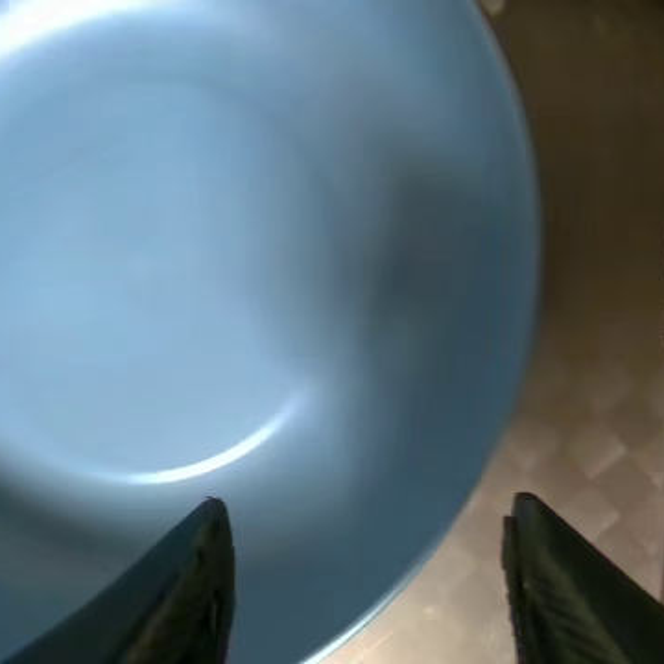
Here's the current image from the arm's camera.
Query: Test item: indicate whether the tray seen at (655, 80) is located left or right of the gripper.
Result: right
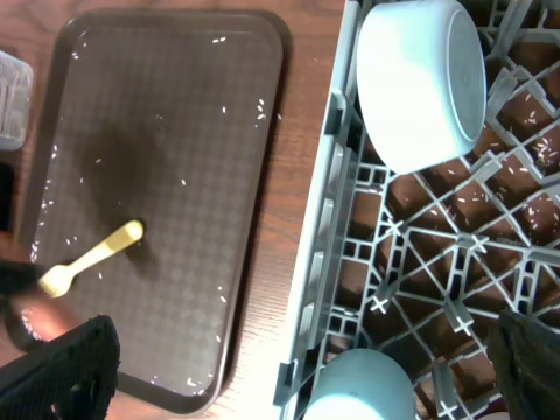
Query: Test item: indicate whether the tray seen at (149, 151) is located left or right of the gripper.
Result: left
